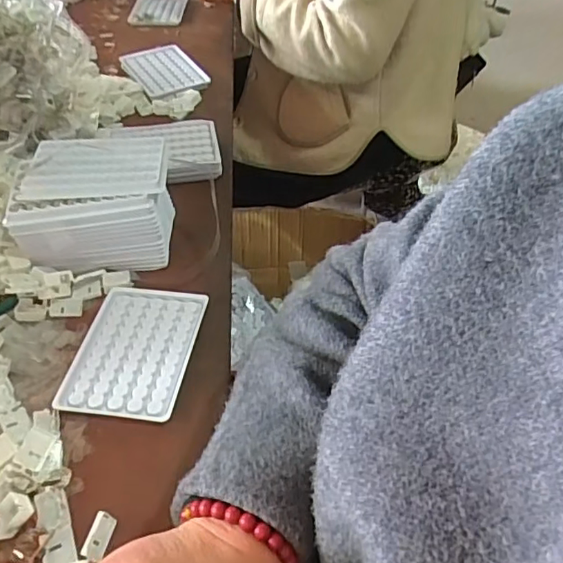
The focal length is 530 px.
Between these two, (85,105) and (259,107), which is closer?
(85,105)

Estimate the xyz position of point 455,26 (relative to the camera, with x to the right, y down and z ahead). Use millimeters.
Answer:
(336, -494, 1013)

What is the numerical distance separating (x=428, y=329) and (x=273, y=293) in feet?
2.80

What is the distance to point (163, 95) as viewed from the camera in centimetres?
78.1

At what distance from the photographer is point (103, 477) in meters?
0.39

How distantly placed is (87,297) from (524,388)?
414 mm

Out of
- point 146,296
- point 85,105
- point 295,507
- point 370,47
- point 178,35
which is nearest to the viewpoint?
point 295,507

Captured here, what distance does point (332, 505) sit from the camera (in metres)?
0.24

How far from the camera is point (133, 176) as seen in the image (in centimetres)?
50.3

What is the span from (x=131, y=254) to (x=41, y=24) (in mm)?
314

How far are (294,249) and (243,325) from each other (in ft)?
0.66

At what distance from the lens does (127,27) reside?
1.00m

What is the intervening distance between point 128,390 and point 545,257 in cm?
33.7

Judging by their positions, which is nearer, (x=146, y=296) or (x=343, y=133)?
(x=146, y=296)

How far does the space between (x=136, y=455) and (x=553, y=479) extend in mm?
297

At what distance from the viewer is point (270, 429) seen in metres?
0.29

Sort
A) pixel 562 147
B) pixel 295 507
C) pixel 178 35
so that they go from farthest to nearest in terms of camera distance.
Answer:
pixel 178 35 > pixel 295 507 > pixel 562 147

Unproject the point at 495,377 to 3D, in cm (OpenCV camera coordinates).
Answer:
(9.1, 4.1, 22.4)

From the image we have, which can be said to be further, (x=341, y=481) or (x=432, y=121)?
(x=432, y=121)

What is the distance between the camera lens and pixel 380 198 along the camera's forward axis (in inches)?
49.76

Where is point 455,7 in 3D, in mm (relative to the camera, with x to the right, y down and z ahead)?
(333, -524, 1001)

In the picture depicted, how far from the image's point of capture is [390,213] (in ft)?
4.33

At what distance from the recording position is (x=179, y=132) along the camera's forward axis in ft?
2.21
